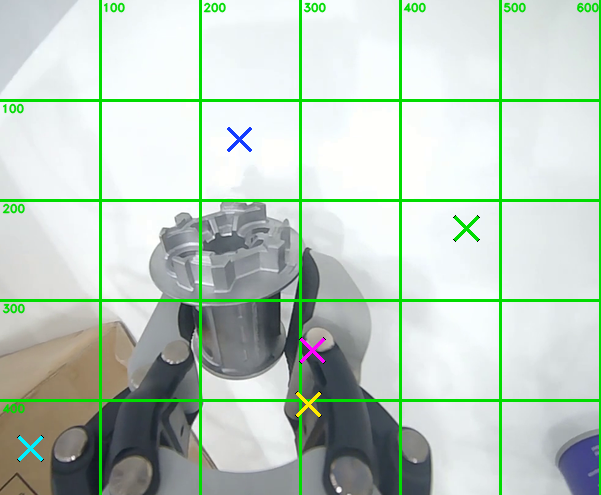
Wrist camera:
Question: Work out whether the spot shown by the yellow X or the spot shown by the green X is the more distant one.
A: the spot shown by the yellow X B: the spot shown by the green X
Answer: B: the spot shown by the green X

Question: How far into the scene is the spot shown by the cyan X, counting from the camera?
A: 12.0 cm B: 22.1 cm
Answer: A: 12.0 cm

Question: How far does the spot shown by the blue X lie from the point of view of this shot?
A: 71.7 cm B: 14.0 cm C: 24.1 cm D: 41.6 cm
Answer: B: 14.0 cm

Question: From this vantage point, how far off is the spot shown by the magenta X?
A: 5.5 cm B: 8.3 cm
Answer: B: 8.3 cm

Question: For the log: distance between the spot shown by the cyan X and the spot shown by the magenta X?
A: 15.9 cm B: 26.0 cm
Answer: A: 15.9 cm

